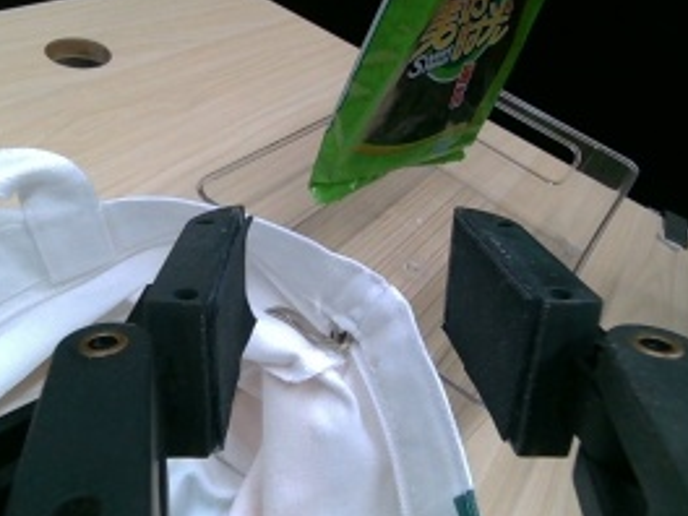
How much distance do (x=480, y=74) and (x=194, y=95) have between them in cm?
25.7

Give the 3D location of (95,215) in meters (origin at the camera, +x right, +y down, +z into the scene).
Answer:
(-0.083, -0.014, 0.184)

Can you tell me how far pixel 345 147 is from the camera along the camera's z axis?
22.5 cm

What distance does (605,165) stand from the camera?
1.270 ft

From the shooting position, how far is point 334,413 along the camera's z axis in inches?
7.94

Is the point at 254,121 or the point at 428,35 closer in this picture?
the point at 428,35

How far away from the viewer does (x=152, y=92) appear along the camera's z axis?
0.423m

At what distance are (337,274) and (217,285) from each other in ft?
0.396

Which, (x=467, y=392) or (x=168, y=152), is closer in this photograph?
(x=467, y=392)

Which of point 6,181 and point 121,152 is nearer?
point 6,181

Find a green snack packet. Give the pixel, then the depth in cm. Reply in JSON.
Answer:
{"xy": [431, 53], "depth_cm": 22.5}

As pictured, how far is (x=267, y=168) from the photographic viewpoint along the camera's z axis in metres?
0.399

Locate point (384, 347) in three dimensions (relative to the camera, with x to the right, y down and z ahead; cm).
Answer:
(1.4, 3.1, 19.9)

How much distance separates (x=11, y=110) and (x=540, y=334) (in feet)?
1.286

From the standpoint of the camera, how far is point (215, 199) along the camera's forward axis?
36.1 cm

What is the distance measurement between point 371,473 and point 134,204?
123 millimetres

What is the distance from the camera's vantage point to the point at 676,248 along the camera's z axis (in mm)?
467

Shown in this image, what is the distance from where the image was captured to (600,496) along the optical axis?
0.073 meters

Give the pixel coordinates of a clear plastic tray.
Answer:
[543, 160]
